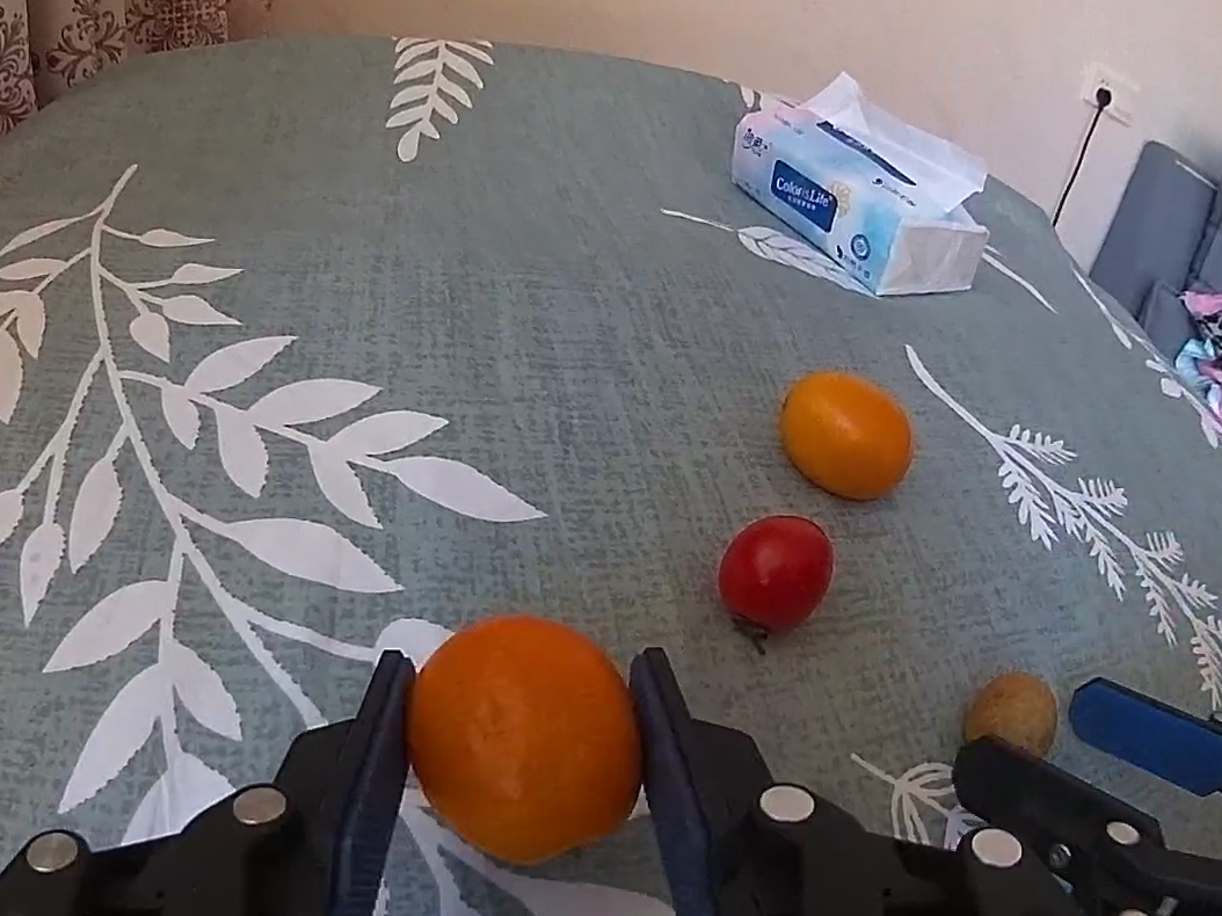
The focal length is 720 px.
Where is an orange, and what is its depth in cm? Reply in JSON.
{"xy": [525, 738], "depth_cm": 9.9}
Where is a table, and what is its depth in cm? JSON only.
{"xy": [183, 245], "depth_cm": 24.9}
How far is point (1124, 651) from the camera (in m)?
0.179
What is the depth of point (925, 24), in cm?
87.2
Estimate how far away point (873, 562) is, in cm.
19.3
